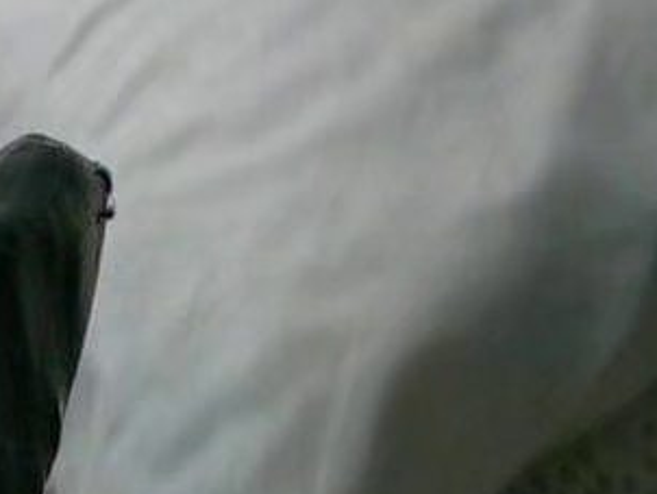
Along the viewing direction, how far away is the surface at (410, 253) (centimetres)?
24.5 cm.
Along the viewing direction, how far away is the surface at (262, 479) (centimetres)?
21.8 cm.
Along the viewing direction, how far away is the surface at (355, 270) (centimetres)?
23.9 cm.
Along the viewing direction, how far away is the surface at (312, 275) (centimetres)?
23.7 cm.
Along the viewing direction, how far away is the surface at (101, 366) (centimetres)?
23.5 cm.
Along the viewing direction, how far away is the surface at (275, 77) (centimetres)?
28.2 cm.
